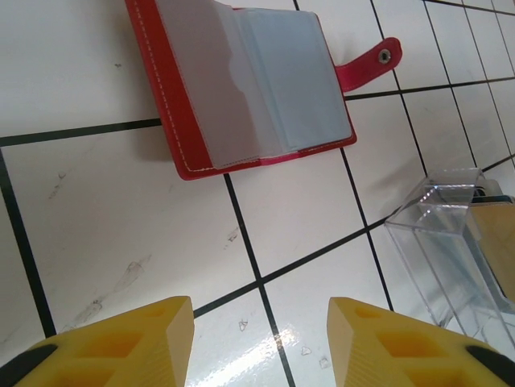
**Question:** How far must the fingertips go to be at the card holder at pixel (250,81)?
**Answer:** 141 mm

